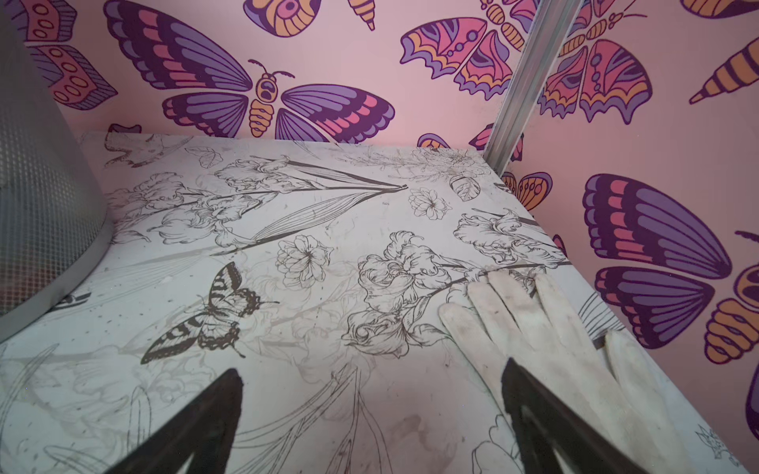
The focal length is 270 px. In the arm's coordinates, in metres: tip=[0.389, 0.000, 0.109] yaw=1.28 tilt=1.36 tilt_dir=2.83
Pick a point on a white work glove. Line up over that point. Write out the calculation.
White work glove: at (536, 334)
Going straight down, the gripper lands at: (357, 464)
Offset right in the image ≈ 0.146 m
Offset up in the image ≈ 0.083 m
Image right, in the arm's axes = (cos(yaw), sin(yaw)) = (cos(1.28), sin(1.28)) = (0.287, 0.958)
Image up, in the arm's axes = (-sin(yaw), cos(yaw)) = (-0.958, 0.287)
Move = offset right × image right + offset up × image up = 0.146 × (0.287, 0.958) + 0.083 × (-0.958, 0.287) = (-0.038, 0.164) m
Goal = tip + move = (0.389, 0.000) + (-0.038, 0.164) = (0.351, 0.164) m
Distance to move = √((-0.038)² + 0.164²) = 0.168 m
Lined up before moving (within 0.02 m)? 0.168 ≥ 0.02, so no
